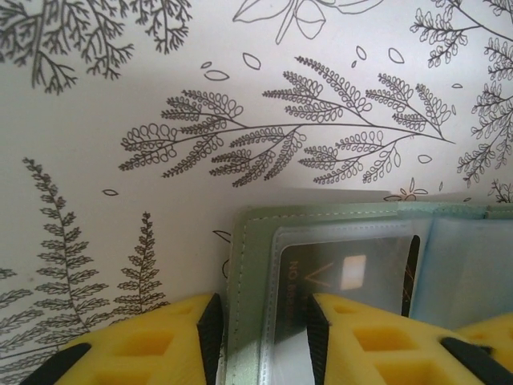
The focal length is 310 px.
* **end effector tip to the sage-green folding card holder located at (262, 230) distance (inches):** 1
